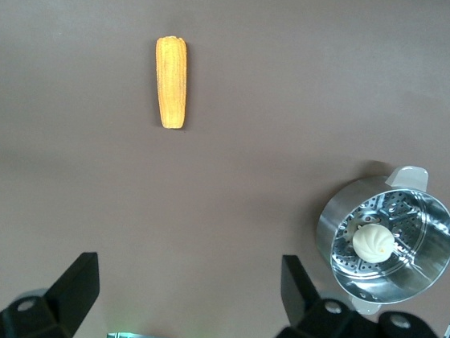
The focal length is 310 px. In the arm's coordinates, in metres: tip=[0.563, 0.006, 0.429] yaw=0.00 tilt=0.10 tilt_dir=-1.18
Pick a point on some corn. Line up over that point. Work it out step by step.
Corn: at (171, 48)
Where the gripper would land: (196, 133)
Error right in the picture: about -0.038 m
Error up in the picture: about 0.147 m
Picture right, in the arm's axes = (cos(yaw), sin(yaw)) = (cos(0.00), sin(0.00)) = (1.000, 0.000)
Picture up, in the arm's axes = (-sin(yaw), cos(yaw)) = (0.000, 1.000)
Move = error right * picture right + error up * picture up = -0.038 * (1.000, 0.000) + 0.147 * (0.000, 1.000) = (-0.038, 0.147) m
Goal = tip + move = (0.563, 0.006) + (-0.038, 0.147) = (0.525, 0.153) m
Distance to move = sqrt((-0.038)^2 + 0.147^2) = 0.152 m
Lined up before moving (within 0.02 m)? 0.152 >= 0.02, so no
